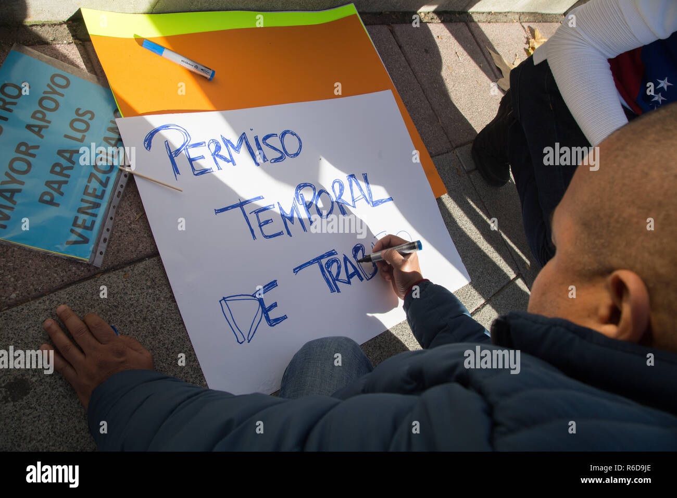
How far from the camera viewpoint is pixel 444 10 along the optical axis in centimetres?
167

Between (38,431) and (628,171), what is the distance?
1.19 metres

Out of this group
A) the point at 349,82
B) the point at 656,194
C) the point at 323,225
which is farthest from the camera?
the point at 349,82

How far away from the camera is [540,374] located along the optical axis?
45cm

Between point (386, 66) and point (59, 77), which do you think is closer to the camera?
point (59, 77)

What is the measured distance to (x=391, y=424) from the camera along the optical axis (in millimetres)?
463

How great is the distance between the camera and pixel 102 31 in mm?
939

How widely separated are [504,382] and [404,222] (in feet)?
2.61

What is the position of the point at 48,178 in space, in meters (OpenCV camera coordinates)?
(-0.70, -0.17, 0.82)

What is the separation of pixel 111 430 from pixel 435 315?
794 millimetres

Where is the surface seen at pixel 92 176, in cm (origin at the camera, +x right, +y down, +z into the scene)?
(-62, -18, 86)

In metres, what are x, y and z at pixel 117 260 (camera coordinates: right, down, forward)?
(-0.56, 0.03, 0.86)

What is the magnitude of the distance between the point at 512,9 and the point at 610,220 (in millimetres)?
2113

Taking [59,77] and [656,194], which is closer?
[656,194]

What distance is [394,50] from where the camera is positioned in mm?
1456

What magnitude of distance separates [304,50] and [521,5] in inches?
62.4

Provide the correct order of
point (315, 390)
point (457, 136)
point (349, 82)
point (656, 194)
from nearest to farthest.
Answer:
point (656, 194) → point (315, 390) → point (349, 82) → point (457, 136)

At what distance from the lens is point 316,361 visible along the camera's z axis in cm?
83

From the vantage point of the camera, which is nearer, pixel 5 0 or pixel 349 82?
pixel 5 0

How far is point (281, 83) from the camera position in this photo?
1134 millimetres

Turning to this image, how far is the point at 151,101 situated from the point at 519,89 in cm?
121

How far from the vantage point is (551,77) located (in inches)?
44.9
